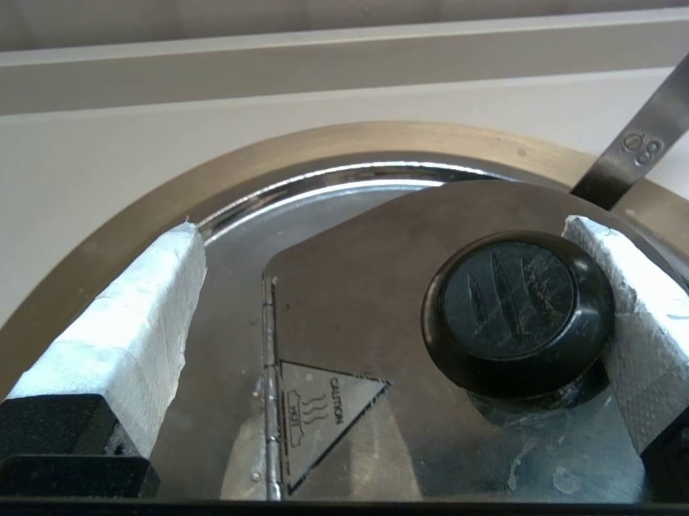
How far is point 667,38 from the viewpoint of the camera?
26.4cm

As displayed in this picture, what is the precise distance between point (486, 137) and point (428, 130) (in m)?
0.03

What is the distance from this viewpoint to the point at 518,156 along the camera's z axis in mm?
206

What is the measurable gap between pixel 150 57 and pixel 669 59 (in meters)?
0.30

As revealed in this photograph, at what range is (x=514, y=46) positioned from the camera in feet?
0.86

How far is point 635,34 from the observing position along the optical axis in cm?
26.1

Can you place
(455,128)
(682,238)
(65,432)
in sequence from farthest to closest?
1. (455,128)
2. (682,238)
3. (65,432)

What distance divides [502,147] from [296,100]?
0.380 feet

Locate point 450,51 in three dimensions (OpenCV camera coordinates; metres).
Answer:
(0.059, -0.115, 0.262)

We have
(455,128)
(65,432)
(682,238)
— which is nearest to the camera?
(65,432)

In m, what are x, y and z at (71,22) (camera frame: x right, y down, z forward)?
(-0.170, -0.147, 0.290)

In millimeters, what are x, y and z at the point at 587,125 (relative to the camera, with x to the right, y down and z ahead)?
(124, -68, 238)

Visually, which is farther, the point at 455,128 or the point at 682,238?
the point at 455,128

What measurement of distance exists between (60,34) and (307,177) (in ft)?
0.72

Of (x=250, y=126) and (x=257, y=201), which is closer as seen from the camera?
(x=257, y=201)

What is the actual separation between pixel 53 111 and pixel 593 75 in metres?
0.32

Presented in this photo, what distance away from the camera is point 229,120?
0.818 ft

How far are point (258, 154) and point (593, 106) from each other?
0.18 m

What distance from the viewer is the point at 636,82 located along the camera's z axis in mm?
259

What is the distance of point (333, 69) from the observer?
26.7cm

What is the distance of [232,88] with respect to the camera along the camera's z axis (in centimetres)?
27.2

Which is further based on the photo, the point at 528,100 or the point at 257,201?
the point at 528,100

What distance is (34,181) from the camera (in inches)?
8.76
